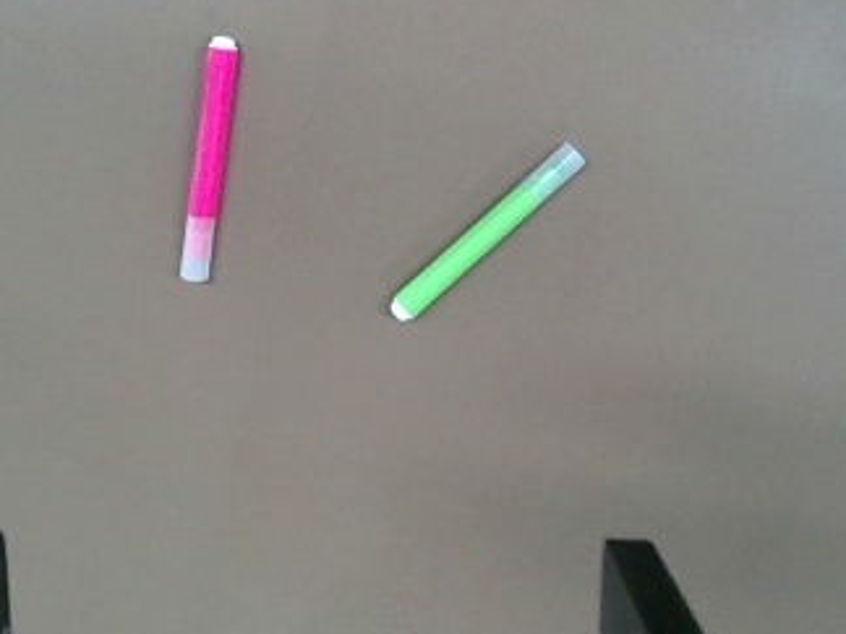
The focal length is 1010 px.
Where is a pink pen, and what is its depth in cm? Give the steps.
Position in the image: (223, 50)
Opposite edges: (195, 281), (225, 38)
Size in the image = √((225 − 195)² + (281 − 38)²) = 245 px
Actual size ≈ 13.4 cm
Distance from the camera = focal length × actual size / size in the image = 1010 × 13.4 / 245 = 55.2 cm
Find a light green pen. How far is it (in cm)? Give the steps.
Position in the image: (565, 165)
Opposite edges: (394, 316), (577, 152)
Size in the image = √((577 − 394)² + (316 − 152)²) = 246 px
Actual size ≈ 13.3 cm
Distance from the camera = focal length × actual size / size in the image = 1010 × 13.3 / 246 = 54.6 cm
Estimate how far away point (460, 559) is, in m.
0.581
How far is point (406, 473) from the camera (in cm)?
57.5
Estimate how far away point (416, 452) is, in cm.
57.3
